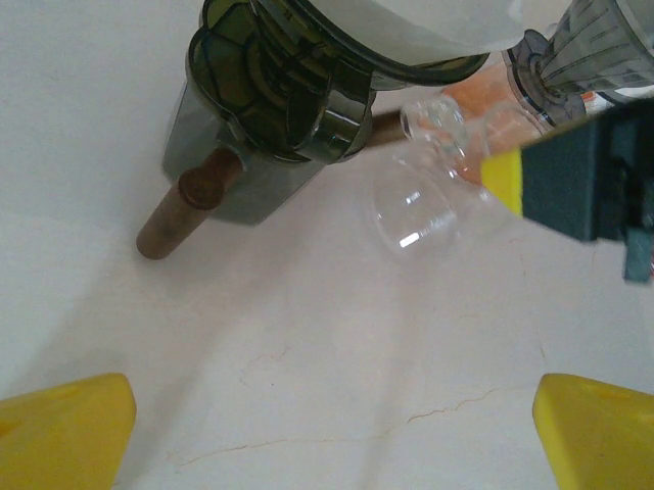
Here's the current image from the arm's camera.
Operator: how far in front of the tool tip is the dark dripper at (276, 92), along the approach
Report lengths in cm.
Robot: About 11.8 cm
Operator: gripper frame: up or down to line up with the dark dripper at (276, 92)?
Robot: Up
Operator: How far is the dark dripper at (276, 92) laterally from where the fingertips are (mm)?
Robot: 25 mm left
